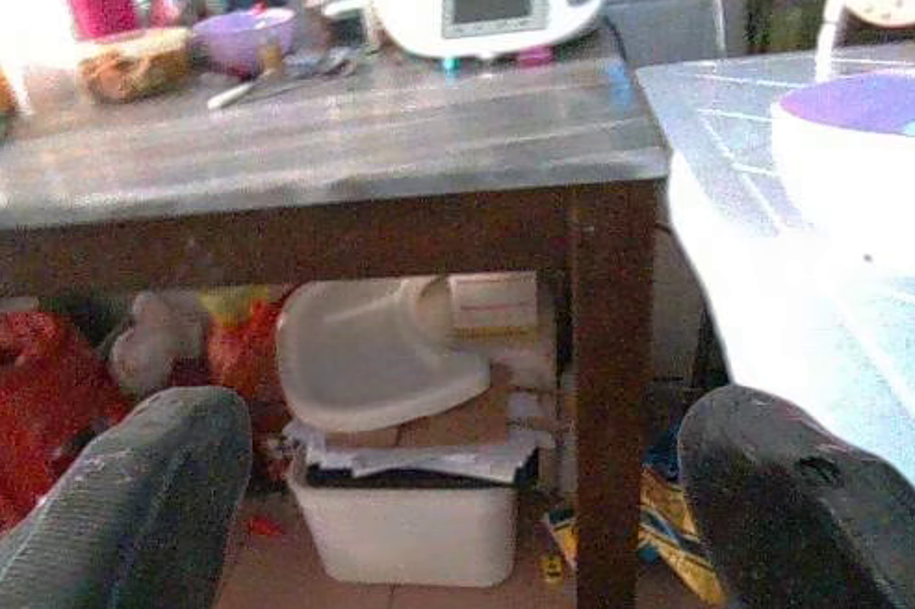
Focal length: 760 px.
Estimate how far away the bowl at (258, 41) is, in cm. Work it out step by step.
True span ~ 11.7 cm
Edge pixels: (204, 46), (293, 39)
Span in the image = sqrt((293 - 204)**2 + (46 - 39)**2) = 89 px
Depth = focal length * true span / span in the image = 760 * 11.7 / 89 = 99.9 cm
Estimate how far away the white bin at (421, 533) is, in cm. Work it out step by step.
True span ~ 29.8 cm
Edge pixels: (307, 520), (512, 544)
Span in the image = sqrt((512 - 307)**2 + (544 - 520)**2) = 206 px
Depth = focal length * true span / span in the image = 760 * 29.8 / 206 = 109.9 cm
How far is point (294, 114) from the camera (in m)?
0.774
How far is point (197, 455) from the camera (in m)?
0.081
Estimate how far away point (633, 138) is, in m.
0.556
